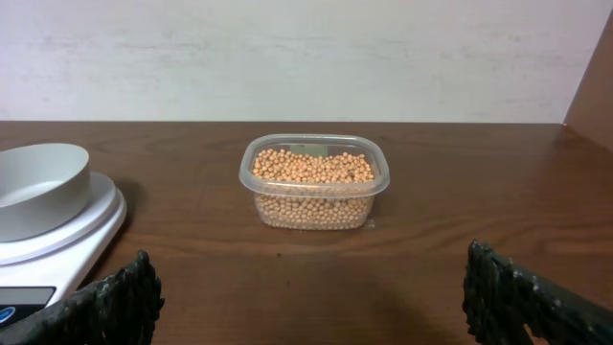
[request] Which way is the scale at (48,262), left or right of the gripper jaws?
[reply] In this image, the scale sits on the gripper's left.
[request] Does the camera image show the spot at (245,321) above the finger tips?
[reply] No.
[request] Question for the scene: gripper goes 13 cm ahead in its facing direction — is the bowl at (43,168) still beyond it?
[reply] Yes.
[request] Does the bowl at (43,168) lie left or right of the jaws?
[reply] To bring the tool in line with the bowl at (43,168), nudge it left.
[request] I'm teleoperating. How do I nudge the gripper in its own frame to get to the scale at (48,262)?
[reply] In the tool frame, the offset from the fingertips to the scale at (48,262) is 23.5 cm to the left, 12.2 cm down and 14.8 cm forward.
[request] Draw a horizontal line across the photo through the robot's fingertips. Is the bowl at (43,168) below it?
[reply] No.
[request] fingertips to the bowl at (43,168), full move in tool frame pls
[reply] The fingertips will meet the bowl at (43,168) after a gripper-frame move of 29.2 cm to the left, 6.9 cm down and 24.0 cm forward.
